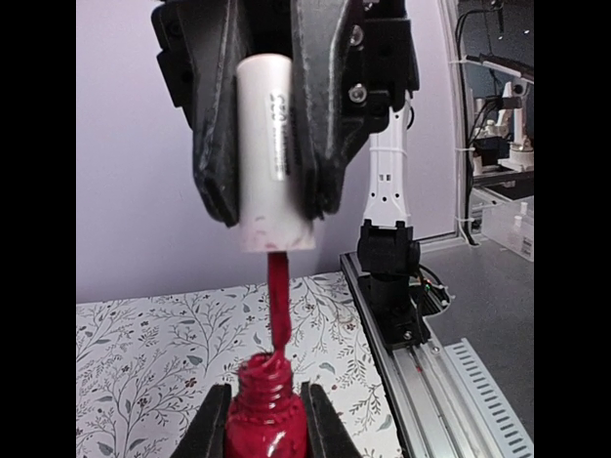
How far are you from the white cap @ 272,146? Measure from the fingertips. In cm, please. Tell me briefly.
Around 7.4 cm, I'd say.
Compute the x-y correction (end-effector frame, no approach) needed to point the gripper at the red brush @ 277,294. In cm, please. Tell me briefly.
Shift 0.3 cm to the right and 4.5 cm up.
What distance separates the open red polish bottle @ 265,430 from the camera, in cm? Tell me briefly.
It's roughly 6.3 cm from the lens.
